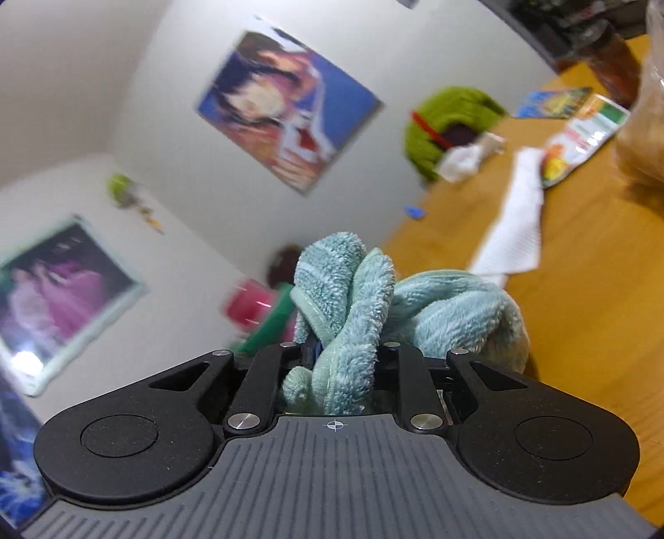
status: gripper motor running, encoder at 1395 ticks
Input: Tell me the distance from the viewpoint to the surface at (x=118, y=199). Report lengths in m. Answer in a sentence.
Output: The surface at (x=118, y=199) sits 1.83 m from the camera.
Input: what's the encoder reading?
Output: 1395 ticks
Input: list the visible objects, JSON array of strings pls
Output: ["gripper", "teal fluffy cloth", "wooden table", "white textured strip of cloth or paper", "crumpled white item", "colourful packet", "jar with dark lid", "clear plastic bag", "green fuzzy item with red band", "small blue item", "wall pictures"]
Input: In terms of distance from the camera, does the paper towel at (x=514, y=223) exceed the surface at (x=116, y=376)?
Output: no
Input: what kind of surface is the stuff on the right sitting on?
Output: Light brown wooden tabletop
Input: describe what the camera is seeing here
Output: A black and grey gripper holds a fluffy cloth beside a cluttered wooden table, with pictures hanging on pale walls in a tilted indoor view.
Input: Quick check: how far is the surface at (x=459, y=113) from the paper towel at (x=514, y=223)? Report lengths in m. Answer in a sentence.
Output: The paper towel at (x=514, y=223) lies at a distance from the surface at (x=459, y=113) of about 1.23 m.
